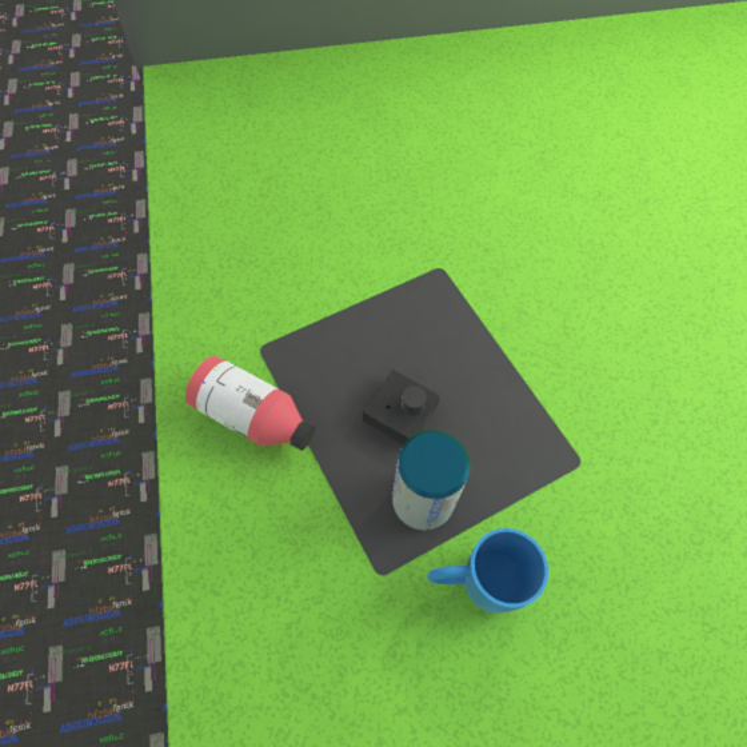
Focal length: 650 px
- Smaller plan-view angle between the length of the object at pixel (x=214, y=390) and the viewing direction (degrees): 62
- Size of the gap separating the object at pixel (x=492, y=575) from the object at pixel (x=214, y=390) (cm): 18.2
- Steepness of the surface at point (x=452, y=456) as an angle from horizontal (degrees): 0
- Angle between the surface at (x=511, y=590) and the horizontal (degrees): 0
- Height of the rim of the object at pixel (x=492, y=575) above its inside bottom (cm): 7.1
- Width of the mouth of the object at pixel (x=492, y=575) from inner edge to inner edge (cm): 6.4
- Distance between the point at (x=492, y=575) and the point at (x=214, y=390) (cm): 34.7
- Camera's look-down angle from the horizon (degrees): 63
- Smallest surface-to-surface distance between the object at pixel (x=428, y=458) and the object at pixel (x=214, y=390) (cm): 10.3
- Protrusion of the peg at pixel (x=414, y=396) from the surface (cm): 2.1
